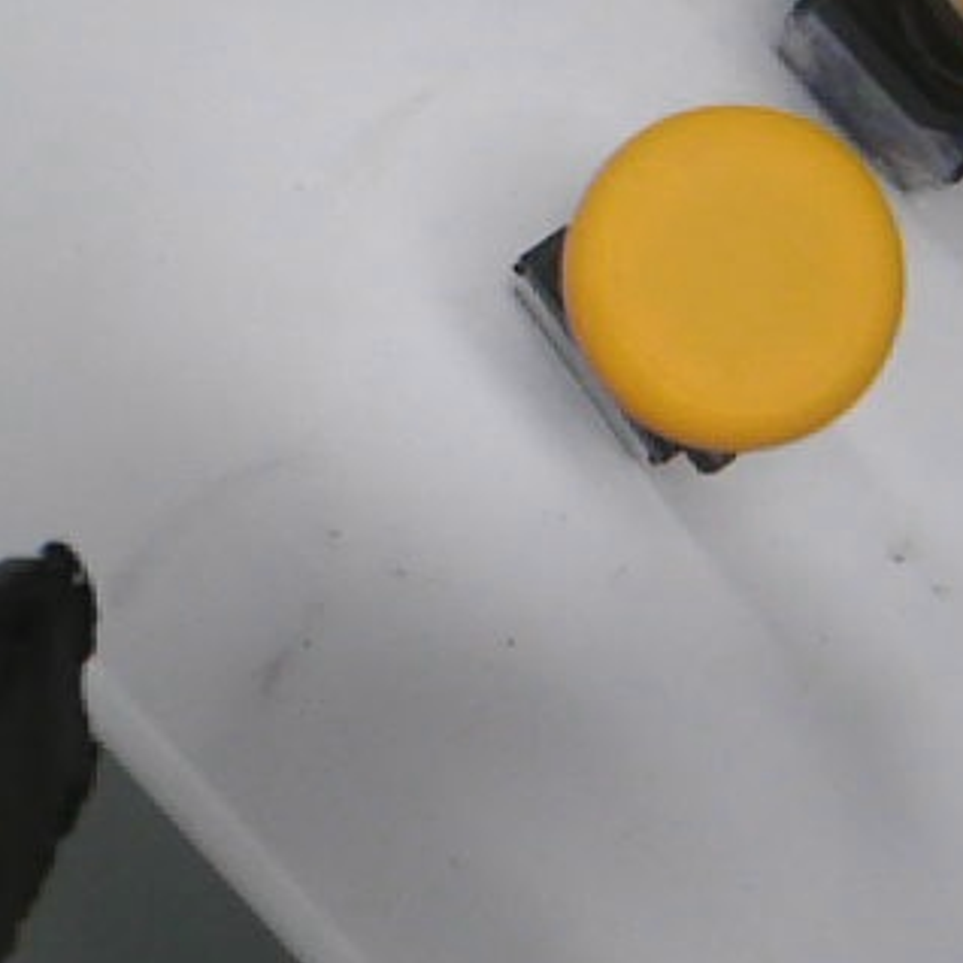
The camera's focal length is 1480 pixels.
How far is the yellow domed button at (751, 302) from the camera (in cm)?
16.1
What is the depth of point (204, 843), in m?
0.22
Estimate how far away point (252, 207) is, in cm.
22.7
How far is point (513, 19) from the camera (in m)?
0.23
